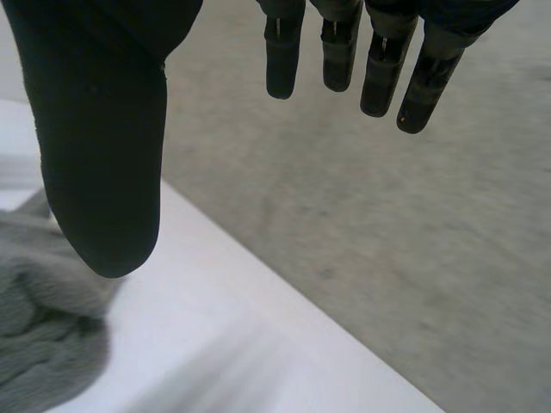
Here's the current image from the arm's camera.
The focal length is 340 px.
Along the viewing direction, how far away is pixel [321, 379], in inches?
20.5 in
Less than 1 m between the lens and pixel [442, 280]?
yes
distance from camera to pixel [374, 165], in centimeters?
64.0 cm
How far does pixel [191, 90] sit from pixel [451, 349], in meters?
0.757 m
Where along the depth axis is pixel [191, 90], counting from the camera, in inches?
31.1 in
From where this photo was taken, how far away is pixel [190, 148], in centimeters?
79.8 cm
